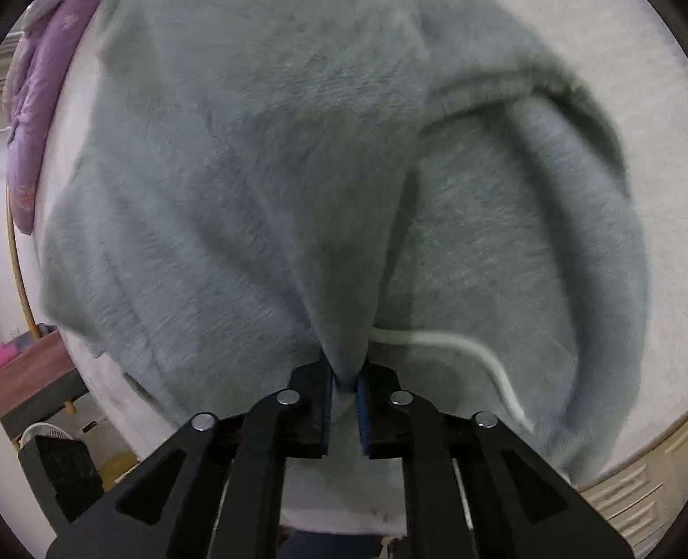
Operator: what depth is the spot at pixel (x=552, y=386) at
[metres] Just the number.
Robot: 0.097
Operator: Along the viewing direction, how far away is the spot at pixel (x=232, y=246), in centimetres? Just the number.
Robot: 13.3
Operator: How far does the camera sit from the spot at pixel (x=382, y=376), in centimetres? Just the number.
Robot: 9.7
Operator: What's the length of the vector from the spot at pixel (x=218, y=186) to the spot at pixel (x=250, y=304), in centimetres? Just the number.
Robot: 6.4
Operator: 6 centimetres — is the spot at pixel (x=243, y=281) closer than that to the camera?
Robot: no
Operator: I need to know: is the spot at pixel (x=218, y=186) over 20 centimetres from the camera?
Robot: no
